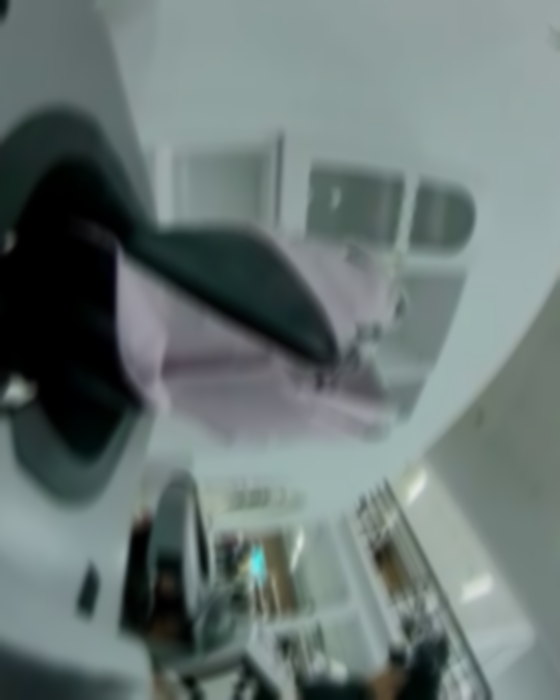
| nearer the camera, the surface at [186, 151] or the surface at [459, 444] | the surface at [186, 151] |
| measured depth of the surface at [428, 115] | 39.5 centimeters |
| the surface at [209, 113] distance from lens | 34.1 centimeters |
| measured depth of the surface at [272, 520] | 192.4 centimeters |
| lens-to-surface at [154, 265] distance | 7.6 centimeters |
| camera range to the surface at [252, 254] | 8.2 centimeters |
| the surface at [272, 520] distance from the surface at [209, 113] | 244.0 centimeters |
